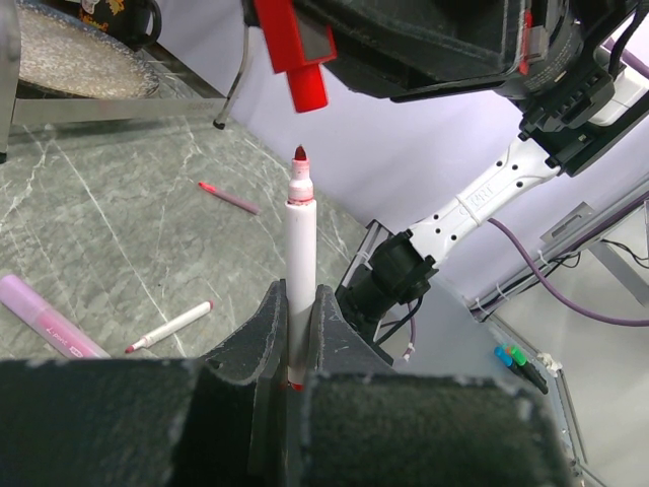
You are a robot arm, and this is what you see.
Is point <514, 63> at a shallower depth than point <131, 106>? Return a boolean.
true
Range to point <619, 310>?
33.9 inches
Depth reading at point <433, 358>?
26.0 inches
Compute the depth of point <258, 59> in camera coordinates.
31.4 inches
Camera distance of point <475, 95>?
27.8 inches
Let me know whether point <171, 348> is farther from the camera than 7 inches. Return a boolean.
true
